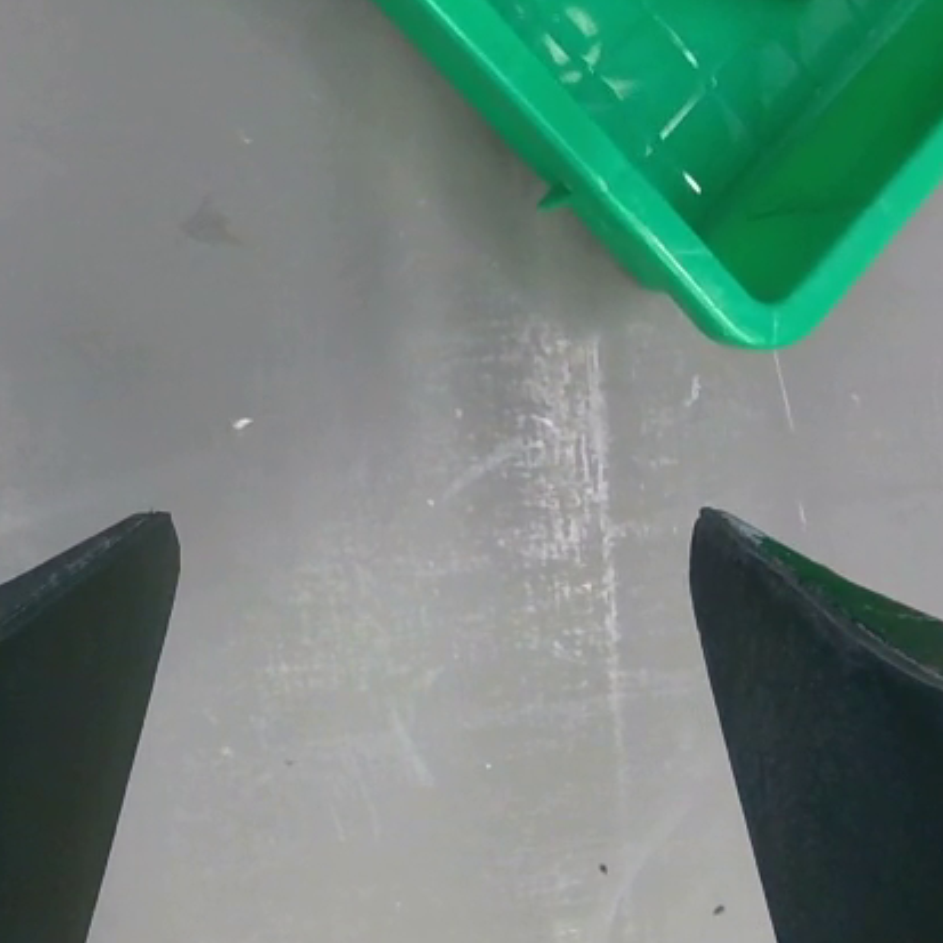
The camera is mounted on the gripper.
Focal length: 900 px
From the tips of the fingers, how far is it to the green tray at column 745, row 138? 0.190 m
